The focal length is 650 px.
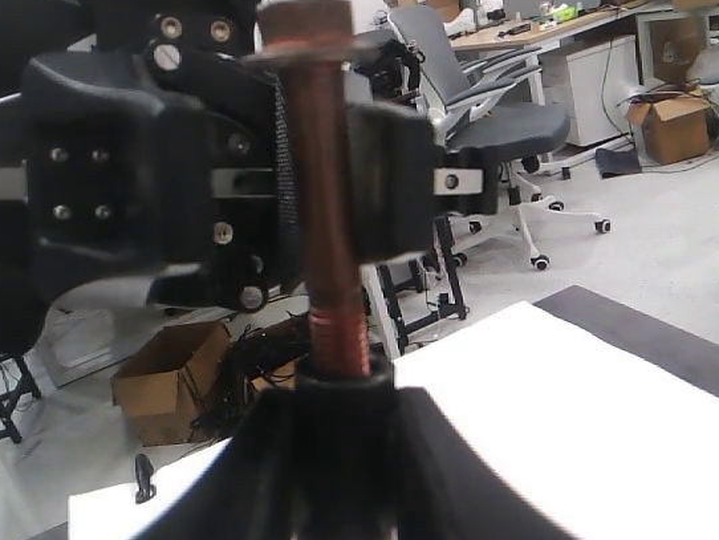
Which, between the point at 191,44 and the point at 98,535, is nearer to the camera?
the point at 191,44

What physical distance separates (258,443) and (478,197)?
127 mm

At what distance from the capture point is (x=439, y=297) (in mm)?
2404

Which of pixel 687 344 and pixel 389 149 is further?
pixel 687 344

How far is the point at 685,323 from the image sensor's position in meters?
1.910

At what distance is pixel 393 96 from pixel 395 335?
760 mm

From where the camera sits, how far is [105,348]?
286.9 cm

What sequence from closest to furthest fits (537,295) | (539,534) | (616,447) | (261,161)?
(539,534) → (261,161) → (616,447) → (537,295)

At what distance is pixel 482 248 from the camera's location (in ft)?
9.117

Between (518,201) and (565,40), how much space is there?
1086mm

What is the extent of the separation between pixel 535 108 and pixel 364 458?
9.201 feet

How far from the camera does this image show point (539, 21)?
132.06 inches

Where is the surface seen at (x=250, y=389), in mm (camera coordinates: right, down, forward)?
(-329, 358, 1958)

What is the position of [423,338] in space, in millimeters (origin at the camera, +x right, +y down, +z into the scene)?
(218, 233, 2216)

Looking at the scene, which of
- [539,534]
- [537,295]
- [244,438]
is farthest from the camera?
[537,295]

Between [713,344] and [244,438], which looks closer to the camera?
[244,438]

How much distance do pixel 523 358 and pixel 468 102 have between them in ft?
5.865

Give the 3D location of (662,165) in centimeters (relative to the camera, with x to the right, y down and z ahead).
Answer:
(138.7, -48.1, 303.3)

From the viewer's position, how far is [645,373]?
0.665 metres

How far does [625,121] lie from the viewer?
3323 millimetres

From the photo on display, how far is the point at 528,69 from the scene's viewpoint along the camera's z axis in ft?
9.013

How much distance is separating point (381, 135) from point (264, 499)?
55 mm

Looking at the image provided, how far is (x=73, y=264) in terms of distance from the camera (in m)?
0.139
